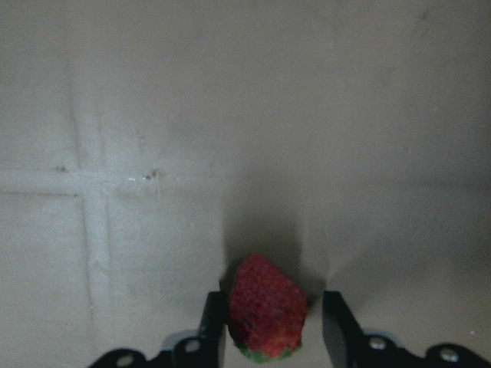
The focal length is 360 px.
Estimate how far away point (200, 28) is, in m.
0.127
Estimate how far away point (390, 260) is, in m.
0.149
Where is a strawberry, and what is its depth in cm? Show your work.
Position in the image: (266, 304)
Edges: (228, 307), (306, 307)
Span in pixels = 306 - 228 = 78 px
Actual span ≈ 3.0 cm
Depth = focal length · actual span / span in pixels = 360 · 3.0 / 78 = 13.8 cm
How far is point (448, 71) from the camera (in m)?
0.129
